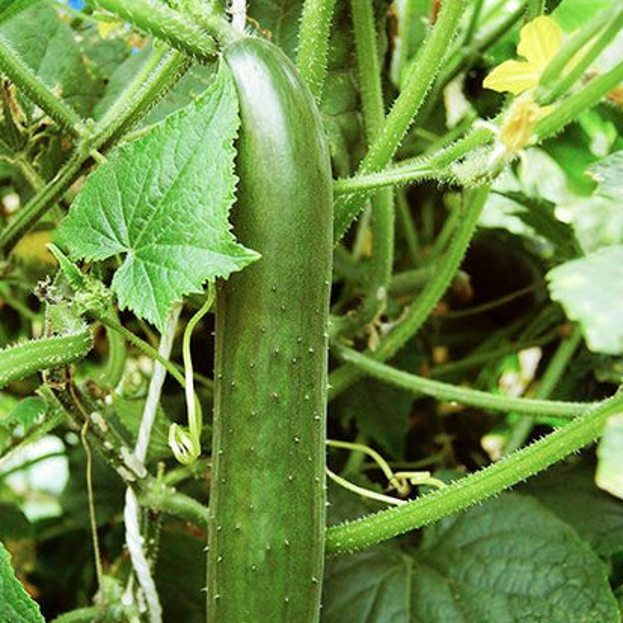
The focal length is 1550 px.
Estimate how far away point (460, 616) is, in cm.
67.1
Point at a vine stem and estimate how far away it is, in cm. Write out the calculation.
Position in the image: (457, 392)
Edges: (334, 350), (587, 411)
Span in the image = sqrt((587 - 334)**2 + (411 - 350)**2) = 260 px
Actual span ~ 11.6 cm
Depth = focal length * actual span / span in the image = 1550 * 11.6 / 260 = 69.2 cm
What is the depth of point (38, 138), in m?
0.67
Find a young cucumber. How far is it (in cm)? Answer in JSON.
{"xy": [269, 406], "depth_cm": 54.6}
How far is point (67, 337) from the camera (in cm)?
55.7
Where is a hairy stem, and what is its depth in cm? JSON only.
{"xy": [480, 480], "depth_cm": 57.3}
